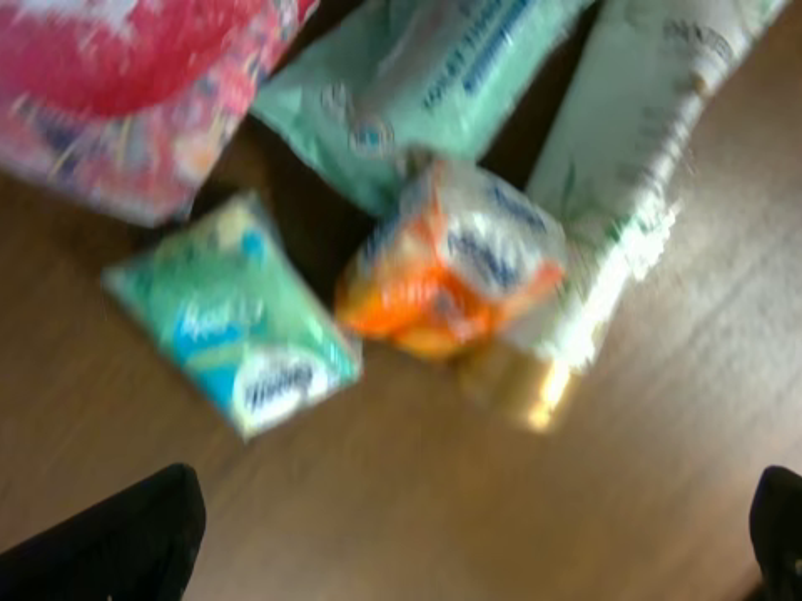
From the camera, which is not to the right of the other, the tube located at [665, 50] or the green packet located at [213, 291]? the green packet
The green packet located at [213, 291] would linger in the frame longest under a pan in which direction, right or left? left
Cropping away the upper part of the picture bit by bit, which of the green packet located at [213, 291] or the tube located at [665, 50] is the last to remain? the green packet
